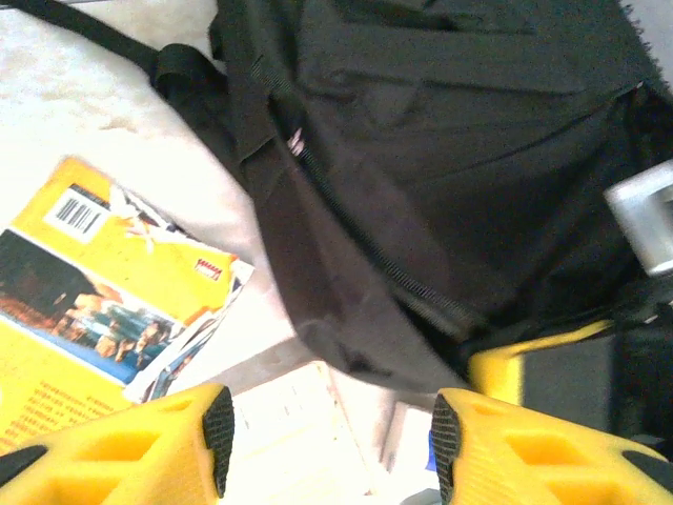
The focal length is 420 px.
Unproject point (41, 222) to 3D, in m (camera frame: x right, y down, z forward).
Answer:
(-0.205, -0.024, 0.291)

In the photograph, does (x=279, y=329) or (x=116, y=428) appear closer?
(x=116, y=428)

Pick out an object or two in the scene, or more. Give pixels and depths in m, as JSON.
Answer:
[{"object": "yellow book", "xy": [95, 274], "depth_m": 0.291}]

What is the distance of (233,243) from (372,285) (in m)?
0.158

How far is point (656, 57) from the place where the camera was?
54.6 centimetres

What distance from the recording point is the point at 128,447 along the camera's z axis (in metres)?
0.073

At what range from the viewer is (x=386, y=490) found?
0.321m

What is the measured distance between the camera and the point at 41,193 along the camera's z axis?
298 mm

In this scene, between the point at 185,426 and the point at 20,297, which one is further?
the point at 20,297

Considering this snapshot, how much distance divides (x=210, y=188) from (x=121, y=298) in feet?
0.353

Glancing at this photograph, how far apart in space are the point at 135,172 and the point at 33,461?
0.979 feet

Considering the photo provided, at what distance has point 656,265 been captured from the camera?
15.3 cm

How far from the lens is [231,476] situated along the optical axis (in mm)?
278

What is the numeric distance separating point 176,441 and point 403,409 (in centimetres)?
28.0

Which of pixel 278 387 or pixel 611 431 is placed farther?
pixel 278 387

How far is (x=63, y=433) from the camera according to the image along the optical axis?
0.225 feet

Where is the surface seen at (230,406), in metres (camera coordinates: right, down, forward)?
(-0.022, 0.034, 0.094)

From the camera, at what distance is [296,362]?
0.324 m
